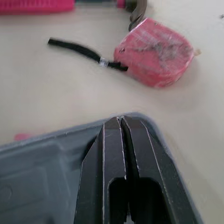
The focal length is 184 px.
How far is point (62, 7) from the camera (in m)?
0.177
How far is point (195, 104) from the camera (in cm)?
13.2
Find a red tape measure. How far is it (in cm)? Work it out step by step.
Pixel: (156, 46)
Edges: (129, 32), (181, 76)
Size in the image = √((181 - 129)² + (76 - 32)²) = 68 px
True size ≈ 5.5 cm
Distance from the camera = focal length × true size / size in the image = 184 × 5.5 / 68 = 14.9 cm
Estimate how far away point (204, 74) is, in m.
0.146
